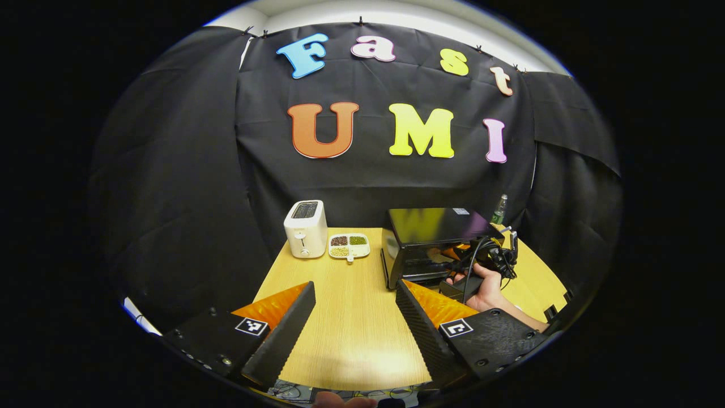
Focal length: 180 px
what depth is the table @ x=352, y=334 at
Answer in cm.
32.8 cm
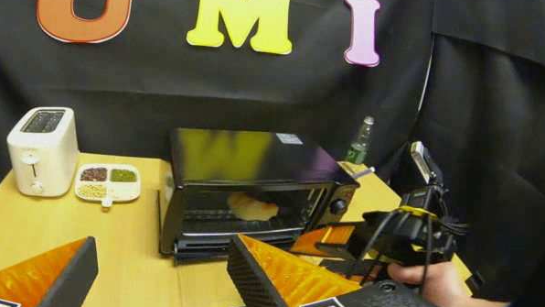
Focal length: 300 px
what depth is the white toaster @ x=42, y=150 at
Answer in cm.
41.8 cm
